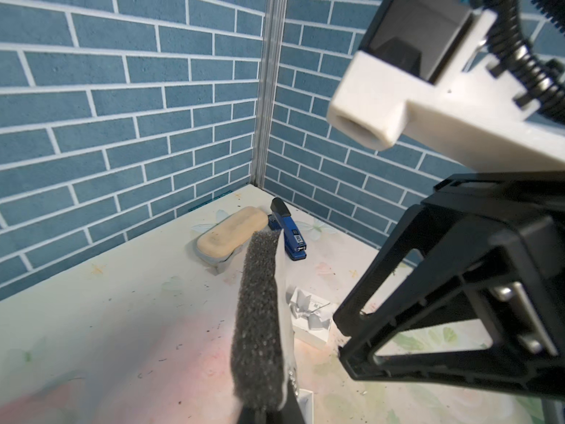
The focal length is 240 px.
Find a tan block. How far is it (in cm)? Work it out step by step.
Position in the image: (231, 236)
Edge pixels: (199, 257), (264, 211)
Size in the image = √((264 − 199)² + (257 − 211)²) = 80 px
True size ≈ 17.3 cm
Depth = focal length × true size ÷ size in the image = 240 × 17.3 ÷ 80 = 51.9 cm
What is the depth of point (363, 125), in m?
0.10
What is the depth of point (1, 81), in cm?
29.7
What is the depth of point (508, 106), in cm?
8.6
